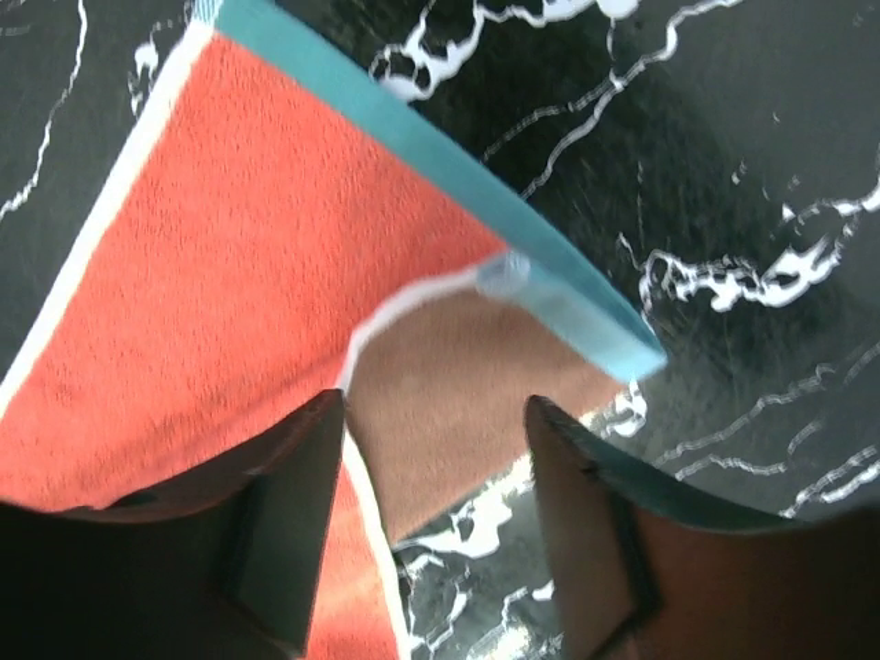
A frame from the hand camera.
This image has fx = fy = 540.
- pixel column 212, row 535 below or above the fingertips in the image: Below
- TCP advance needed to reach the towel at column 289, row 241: 0.044 m
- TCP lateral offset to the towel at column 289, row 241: Left: 0.044 m
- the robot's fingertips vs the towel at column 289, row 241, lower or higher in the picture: Lower
